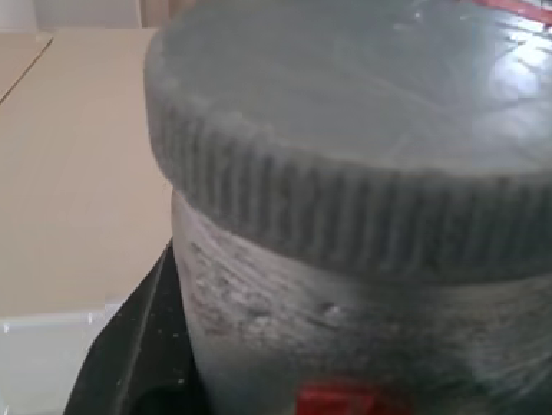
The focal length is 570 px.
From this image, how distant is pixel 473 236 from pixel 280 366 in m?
0.02

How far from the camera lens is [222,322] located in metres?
0.06

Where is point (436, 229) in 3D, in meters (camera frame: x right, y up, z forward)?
(0.014, -0.002, 0.051)

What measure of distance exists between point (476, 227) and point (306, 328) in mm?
19

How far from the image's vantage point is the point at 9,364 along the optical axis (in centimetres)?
24.6

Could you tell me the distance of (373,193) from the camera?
1.96 inches

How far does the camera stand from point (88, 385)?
61 millimetres

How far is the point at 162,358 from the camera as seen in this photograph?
63mm

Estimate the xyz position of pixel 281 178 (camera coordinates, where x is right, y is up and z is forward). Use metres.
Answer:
(0.001, 0.003, 0.051)

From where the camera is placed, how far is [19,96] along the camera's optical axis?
54.5 centimetres

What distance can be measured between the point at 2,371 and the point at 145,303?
0.21 meters

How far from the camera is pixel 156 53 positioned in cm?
6.1

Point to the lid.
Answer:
[402, 118]

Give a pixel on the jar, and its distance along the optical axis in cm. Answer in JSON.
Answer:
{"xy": [387, 333], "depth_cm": 5.5}

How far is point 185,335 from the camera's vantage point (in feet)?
0.22
